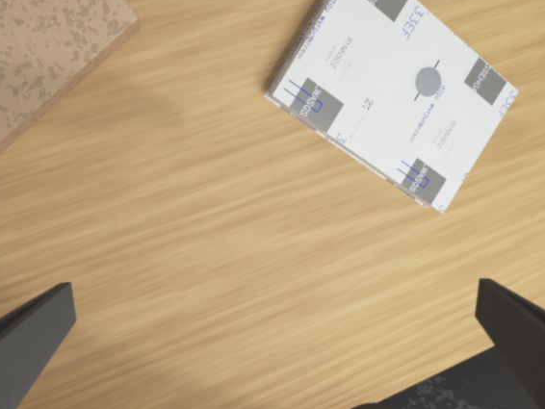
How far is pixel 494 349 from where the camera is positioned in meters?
0.794

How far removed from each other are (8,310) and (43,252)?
5.0 centimetres

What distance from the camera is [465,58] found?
1.200 ft

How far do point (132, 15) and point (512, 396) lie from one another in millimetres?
730

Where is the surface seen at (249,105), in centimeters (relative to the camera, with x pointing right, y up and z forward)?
(-1.7, 7.7, 35.5)

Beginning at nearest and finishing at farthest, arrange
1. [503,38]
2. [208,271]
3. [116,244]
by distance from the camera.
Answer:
[116,244], [208,271], [503,38]

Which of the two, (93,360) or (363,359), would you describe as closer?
(93,360)

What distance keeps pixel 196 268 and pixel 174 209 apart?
5.1 centimetres

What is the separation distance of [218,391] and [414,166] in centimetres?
25.2

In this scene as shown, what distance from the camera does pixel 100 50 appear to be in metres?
0.281

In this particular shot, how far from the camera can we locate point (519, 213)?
0.441m

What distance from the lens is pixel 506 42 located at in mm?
402

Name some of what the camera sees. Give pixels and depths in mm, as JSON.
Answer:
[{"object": "coin", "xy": [428, 82], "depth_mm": 359}, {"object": "box", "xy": [40, 49], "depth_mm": 273}, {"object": "book", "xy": [380, 94], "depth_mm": 353}]

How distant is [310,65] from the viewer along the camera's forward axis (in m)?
0.335

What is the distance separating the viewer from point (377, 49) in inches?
13.61

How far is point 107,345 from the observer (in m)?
0.362

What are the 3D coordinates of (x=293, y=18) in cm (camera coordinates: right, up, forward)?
(1.6, 14.2, 35.1)
